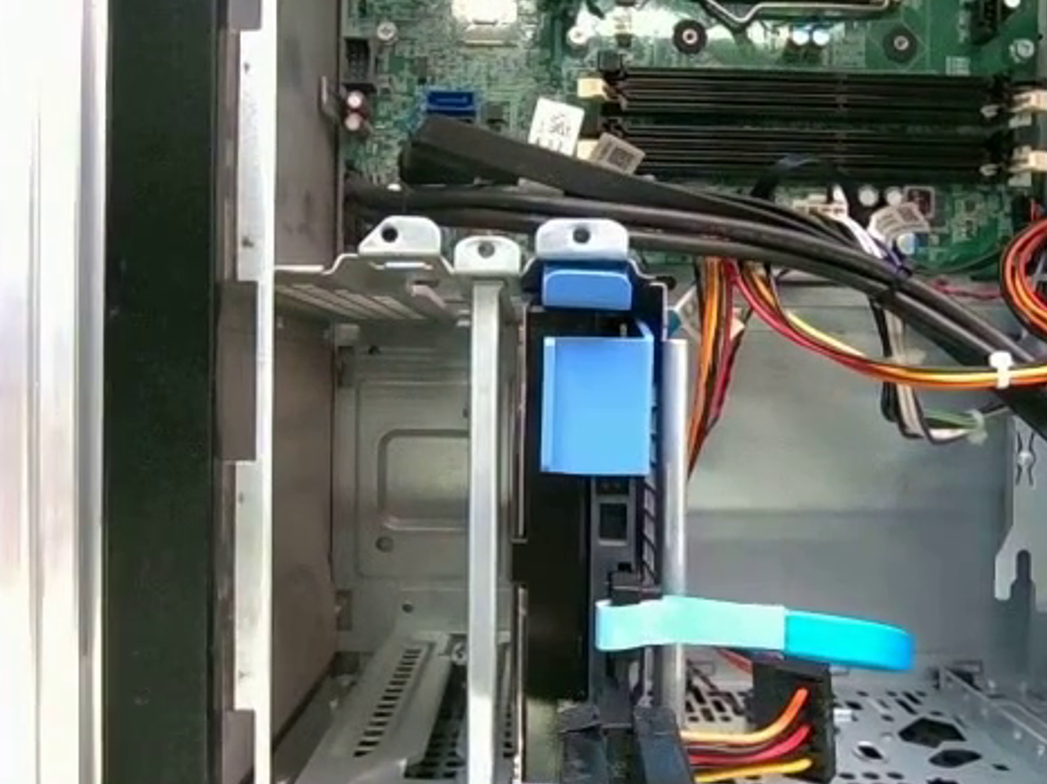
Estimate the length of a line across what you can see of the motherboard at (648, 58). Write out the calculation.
True size ≈ 24.0 cm
Edge pixels: (347, 58), (1034, 58)
Size in pixels = 1034 − 347 = 687 px
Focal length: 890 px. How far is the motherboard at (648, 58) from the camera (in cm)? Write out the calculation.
Depth = focal length × true size / size in pixels = 890 × 24.0 / 687 = 31.1 cm
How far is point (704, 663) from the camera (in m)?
0.326
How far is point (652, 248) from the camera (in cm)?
24.1
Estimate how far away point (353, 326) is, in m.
0.320
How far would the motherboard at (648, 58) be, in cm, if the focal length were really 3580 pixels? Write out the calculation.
Depth = focal length × true size / size in pixels = 3580 × 24.0 / 687 = 125.1 cm
